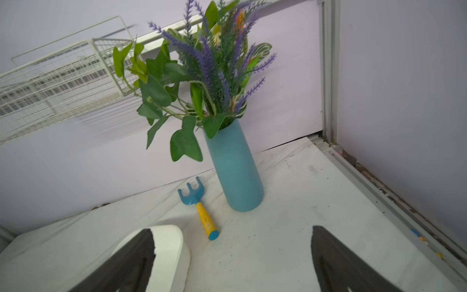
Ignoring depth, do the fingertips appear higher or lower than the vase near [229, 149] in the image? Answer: Lower
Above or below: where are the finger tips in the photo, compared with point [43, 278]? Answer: Above
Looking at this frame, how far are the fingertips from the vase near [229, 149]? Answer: Approximately 221 mm
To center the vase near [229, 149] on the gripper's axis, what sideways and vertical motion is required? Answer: 5 mm left and 62 mm down
